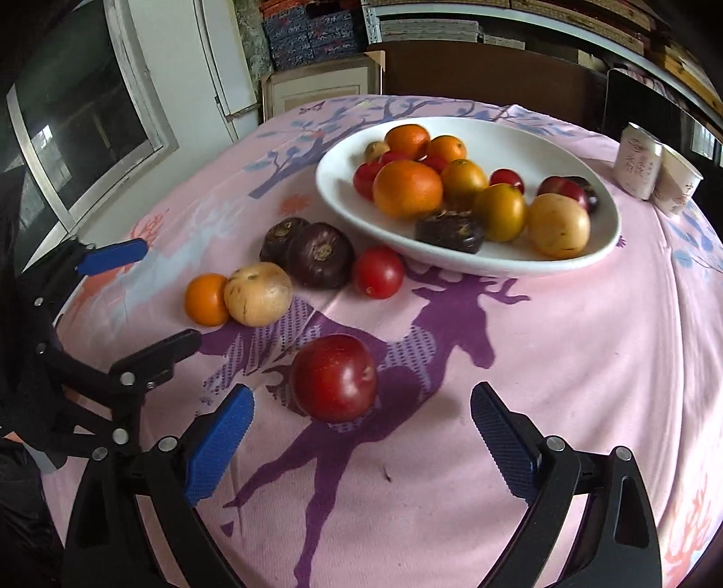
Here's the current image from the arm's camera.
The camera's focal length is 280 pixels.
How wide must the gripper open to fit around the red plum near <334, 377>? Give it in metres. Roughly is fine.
0.04 metres
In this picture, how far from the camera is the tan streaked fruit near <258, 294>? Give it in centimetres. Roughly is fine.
14 centimetres
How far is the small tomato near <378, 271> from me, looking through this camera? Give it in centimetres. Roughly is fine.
14 centimetres
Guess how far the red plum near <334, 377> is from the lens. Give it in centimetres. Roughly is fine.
11 centimetres
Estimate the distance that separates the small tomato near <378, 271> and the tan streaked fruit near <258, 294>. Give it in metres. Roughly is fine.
0.06 metres
